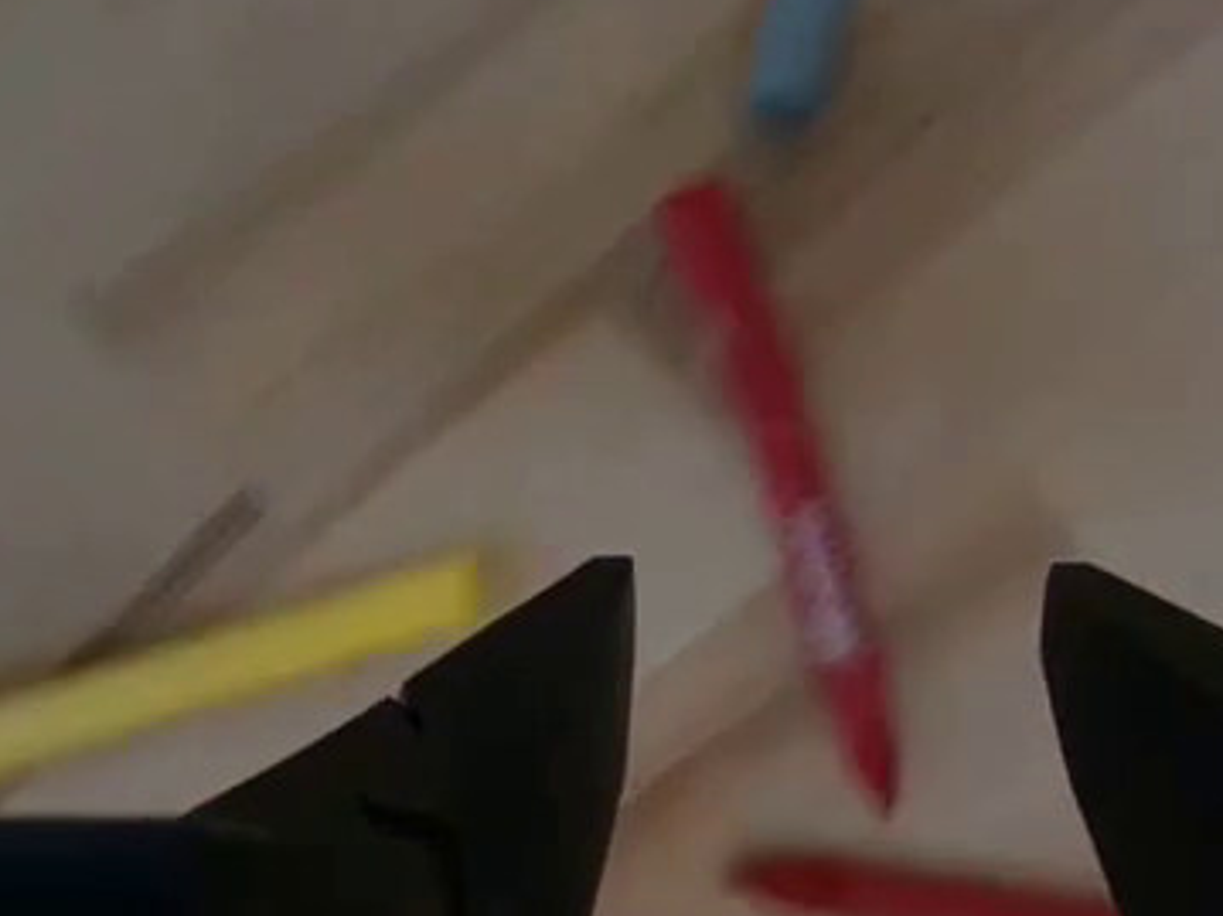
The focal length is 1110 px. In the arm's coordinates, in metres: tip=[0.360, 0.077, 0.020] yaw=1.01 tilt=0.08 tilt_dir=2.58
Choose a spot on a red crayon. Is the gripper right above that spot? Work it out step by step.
Red crayon: pixel (781, 475)
Going straight down, the gripper lands at: (839, 527)
Error right in the picture ~ -0.007 m
Error up in the picture ~ 0.007 m
Picture right, in the arm's axes = (cos(yaw), sin(yaw)) = (cos(1.01), sin(1.01)) = (0.532, 0.847)
Picture up, in the arm's axes = (-sin(yaw), cos(yaw)) = (-0.847, 0.532)
Move = error right * picture right + error up * picture up = -0.007 * (0.532, 0.847) + 0.007 * (-0.847, 0.532) = (-0.010, -0.002) m
Goal = tip + move = (0.360, 0.077) + (-0.010, -0.002) = (0.350, 0.075) m
Distance to move = sqrt((-0.010)**2 + (-0.002)**2) = 0.010 m
Lined up (within 0.02 m)? 0.010 < 0.02, so yes
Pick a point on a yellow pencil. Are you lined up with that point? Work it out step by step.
Yellow pencil: pixel (86, 699)
Going straight down, the gripper lands at: (839, 527)
Error right in the picture ~ -0.097 m
Error up in the picture ~ -0.023 m
Picture right, in the arm's axes = (cos(yaw), sin(yaw)) = (cos(1.01), sin(1.01)) = (0.532, 0.847)
Picture up, in the arm's axes = (-sin(yaw), cos(yaw)) = (-0.847, 0.532)
Move = error right * picture right + error up * picture up = -0.097 * (0.532, 0.847) + (-0.023) * (-0.847, 0.532) = (-0.032, -0.094) m
Goal = tip + move = (0.360, 0.077) + (-0.032, -0.094) = (0.328, -0.017) m
Distance to move = sqrt((-0.032)**2 + (-0.094)**2) = 0.099 m
Lined up (within 0.02 m)? 0.099 >= 0.02, so no
